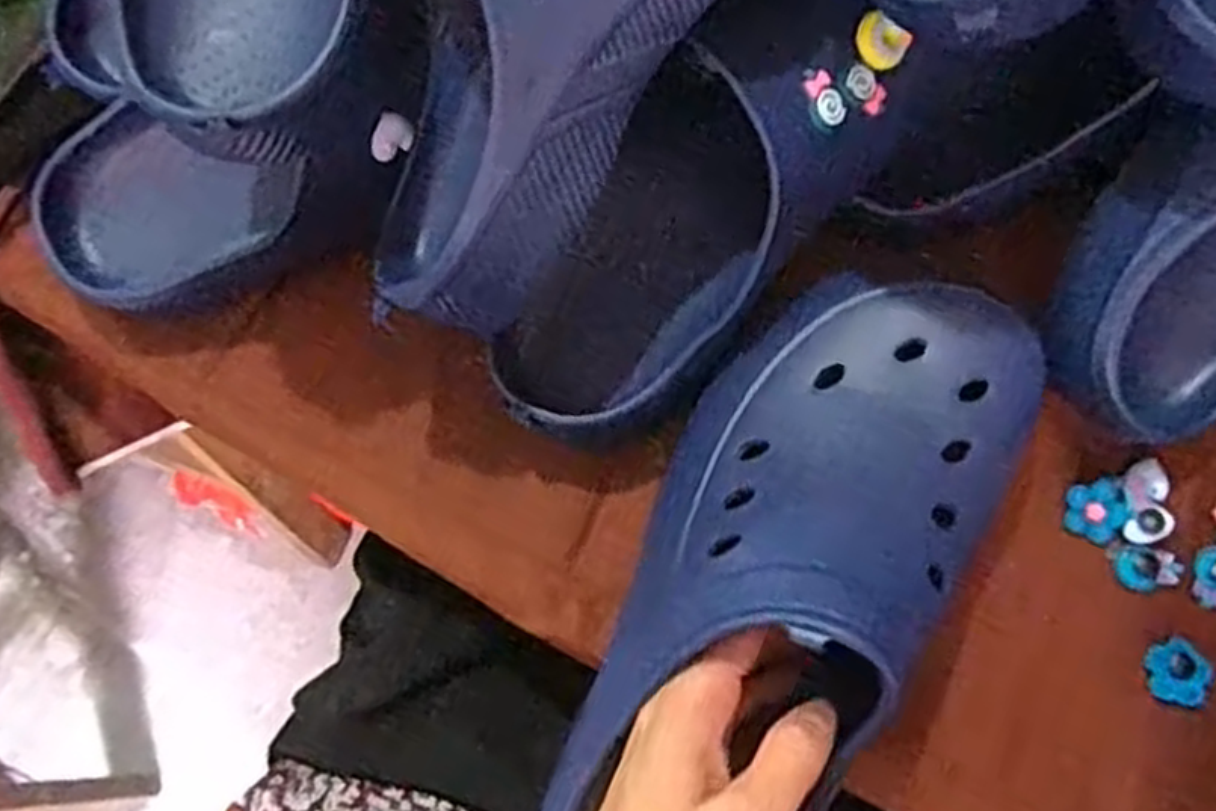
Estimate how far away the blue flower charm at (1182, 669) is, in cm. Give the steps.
Opposite edges: (1178, 636), (1178, 708)
True size ≈ 2.9 cm
Size in pixels = 708 − 636 = 72 px
Focal length ≈ 1070 px
Distance = focal length × true size ÷ size in pixels = 1070 × 2.9 ÷ 72 = 43.1 cm
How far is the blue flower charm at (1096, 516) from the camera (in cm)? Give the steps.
Opposite edges: (1103, 477), (1102, 547)
True size ≈ 3.0 cm
Size in pixels = √((1103 − 1102)² + (547 − 477)²) = 70 px
Distance = focal length × true size ÷ size in pixels = 1070 × 3.0 ÷ 70 = 45.9 cm
